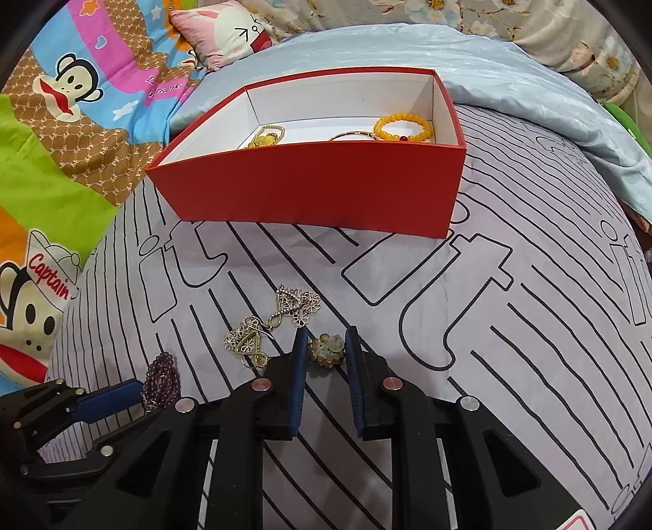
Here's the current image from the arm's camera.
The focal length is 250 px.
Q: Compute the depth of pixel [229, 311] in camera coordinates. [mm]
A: about 148 mm
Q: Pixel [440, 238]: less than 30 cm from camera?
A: yes
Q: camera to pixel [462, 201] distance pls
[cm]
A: about 15.9 cm
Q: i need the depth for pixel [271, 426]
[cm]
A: about 6.3 cm
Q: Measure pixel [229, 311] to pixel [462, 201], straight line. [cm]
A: about 17.7 cm
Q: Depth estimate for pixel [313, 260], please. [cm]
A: about 15.5 cm
